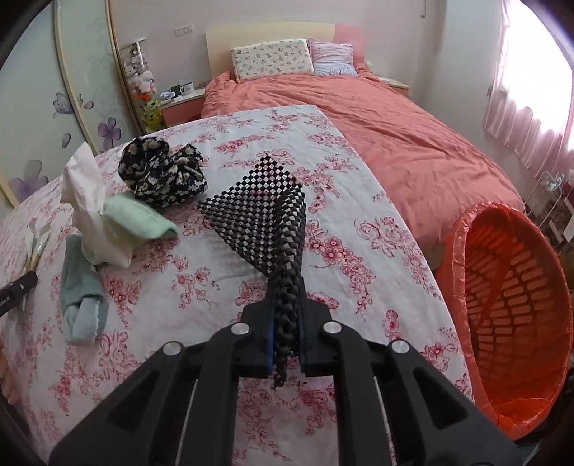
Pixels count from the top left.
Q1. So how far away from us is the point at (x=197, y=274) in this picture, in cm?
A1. 13.8 cm

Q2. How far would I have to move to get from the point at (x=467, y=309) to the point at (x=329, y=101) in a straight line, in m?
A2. 1.280 m

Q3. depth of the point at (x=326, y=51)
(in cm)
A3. 146.7 cm

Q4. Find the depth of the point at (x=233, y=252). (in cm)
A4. 14.8 cm

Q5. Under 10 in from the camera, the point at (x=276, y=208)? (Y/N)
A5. Y

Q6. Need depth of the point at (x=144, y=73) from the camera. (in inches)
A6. 49.3 in

